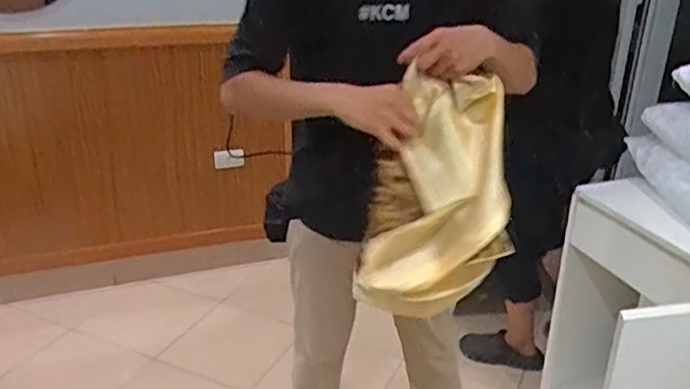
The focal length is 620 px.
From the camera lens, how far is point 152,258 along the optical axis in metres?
2.204

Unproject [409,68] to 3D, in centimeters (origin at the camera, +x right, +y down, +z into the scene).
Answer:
(9.8, -19.1, 94.3)

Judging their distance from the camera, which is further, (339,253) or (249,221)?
(249,221)

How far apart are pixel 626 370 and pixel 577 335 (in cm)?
48.0

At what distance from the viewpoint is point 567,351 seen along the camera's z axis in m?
1.688

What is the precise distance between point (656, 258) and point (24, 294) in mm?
1838

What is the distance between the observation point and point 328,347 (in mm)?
1444

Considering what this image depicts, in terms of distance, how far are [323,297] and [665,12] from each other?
129.6 cm

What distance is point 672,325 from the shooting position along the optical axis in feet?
3.749

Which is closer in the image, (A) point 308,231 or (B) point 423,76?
(B) point 423,76

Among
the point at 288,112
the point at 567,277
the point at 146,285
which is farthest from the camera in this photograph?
the point at 146,285

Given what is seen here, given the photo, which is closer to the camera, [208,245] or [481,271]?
[481,271]

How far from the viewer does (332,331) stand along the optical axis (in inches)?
56.32

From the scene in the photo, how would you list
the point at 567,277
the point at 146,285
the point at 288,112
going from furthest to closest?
the point at 146,285 > the point at 567,277 > the point at 288,112

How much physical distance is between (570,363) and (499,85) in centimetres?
105.4

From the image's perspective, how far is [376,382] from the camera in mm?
1815

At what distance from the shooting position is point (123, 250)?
223.1cm

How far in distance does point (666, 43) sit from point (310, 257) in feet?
4.258

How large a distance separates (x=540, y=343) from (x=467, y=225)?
3.591 feet

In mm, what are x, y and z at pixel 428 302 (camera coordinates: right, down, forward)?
(142, 184, 1061)

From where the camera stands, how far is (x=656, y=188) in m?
1.403

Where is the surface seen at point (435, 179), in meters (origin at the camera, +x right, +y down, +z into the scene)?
(0.146, -0.024, 1.001)

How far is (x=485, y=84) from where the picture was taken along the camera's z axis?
0.944m
